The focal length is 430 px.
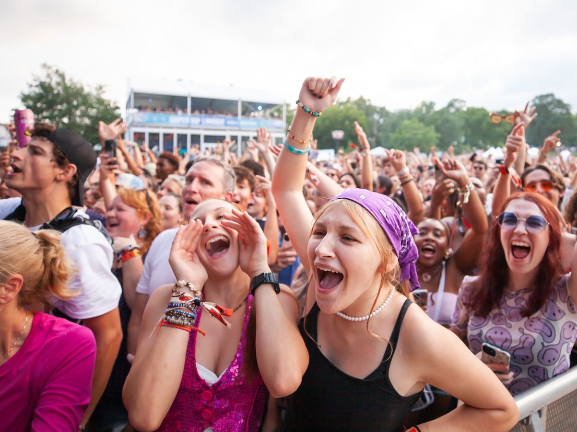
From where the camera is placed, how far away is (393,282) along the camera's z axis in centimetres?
176

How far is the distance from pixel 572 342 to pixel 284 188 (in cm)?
171

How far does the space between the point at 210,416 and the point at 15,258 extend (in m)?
1.04

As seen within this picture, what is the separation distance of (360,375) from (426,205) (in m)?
4.25

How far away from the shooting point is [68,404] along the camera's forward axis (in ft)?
5.56

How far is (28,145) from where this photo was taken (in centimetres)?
254

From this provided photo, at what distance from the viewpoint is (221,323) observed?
1.87m

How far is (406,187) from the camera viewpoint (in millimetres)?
4160

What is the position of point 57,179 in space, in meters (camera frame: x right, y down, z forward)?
(-1.39, -0.22, 2.55)

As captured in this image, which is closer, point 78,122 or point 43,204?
point 43,204

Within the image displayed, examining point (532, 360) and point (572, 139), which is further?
point (572, 139)

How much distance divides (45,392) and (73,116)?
154 ft

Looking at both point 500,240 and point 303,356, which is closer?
point 303,356

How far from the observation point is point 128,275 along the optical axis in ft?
9.97

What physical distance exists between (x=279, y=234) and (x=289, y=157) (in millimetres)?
2422

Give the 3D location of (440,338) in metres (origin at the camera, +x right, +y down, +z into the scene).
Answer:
(0.54, 0.44, 1.56)

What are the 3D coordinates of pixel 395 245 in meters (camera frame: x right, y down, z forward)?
(0.41, 0.11, 1.65)

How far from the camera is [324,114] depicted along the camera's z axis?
2574 inches

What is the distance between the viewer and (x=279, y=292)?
173 centimetres

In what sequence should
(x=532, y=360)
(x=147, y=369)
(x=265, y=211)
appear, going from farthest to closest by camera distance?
(x=265, y=211) → (x=532, y=360) → (x=147, y=369)

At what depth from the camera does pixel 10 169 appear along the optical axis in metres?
2.71

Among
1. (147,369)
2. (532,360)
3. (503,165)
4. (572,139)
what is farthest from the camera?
(572,139)

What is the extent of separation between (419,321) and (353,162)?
13.4 meters
